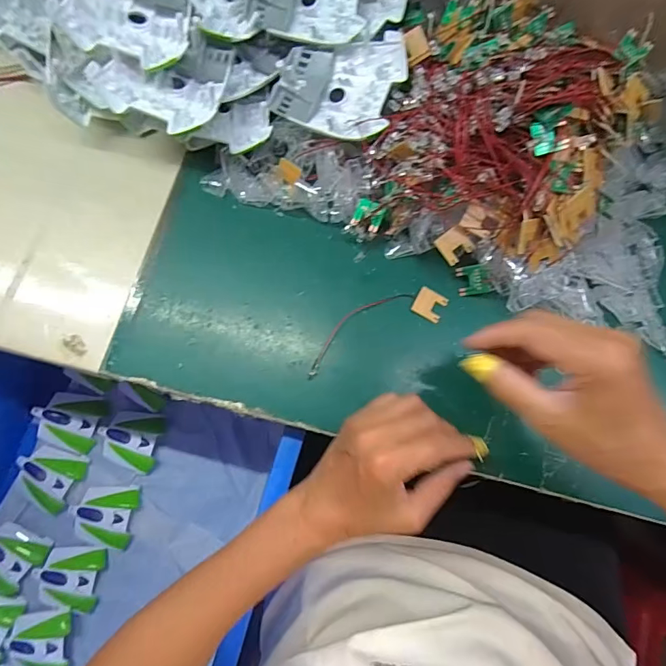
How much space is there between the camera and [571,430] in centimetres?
24.8

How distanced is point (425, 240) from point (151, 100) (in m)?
0.26

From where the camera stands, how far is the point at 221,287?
0.40 meters

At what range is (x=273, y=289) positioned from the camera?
39.4 centimetres

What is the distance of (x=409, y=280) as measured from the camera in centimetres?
39.0

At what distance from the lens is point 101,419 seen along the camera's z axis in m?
0.74

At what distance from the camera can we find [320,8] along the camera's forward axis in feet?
1.30

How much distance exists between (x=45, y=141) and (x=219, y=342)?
27.4cm

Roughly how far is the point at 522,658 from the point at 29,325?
1.608 ft

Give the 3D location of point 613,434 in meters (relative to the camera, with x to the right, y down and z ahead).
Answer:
(0.152, 0.055, 0.237)

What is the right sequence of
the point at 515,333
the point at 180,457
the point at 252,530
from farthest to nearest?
1. the point at 180,457
2. the point at 252,530
3. the point at 515,333

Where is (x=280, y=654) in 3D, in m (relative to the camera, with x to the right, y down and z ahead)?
(-0.046, 0.282, 0.382)

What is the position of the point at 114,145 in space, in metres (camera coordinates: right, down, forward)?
(-0.213, -0.183, 0.425)

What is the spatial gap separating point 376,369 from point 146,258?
0.766 feet

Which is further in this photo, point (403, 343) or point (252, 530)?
point (403, 343)

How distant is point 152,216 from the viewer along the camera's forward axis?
413 mm

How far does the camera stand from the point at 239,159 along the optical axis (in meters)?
0.40

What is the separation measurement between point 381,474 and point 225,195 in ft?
0.95

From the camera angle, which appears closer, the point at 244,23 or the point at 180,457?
the point at 244,23

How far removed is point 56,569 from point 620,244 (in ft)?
2.81

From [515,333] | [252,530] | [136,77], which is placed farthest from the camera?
[136,77]

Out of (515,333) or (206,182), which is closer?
(515,333)

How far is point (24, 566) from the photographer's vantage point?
677mm
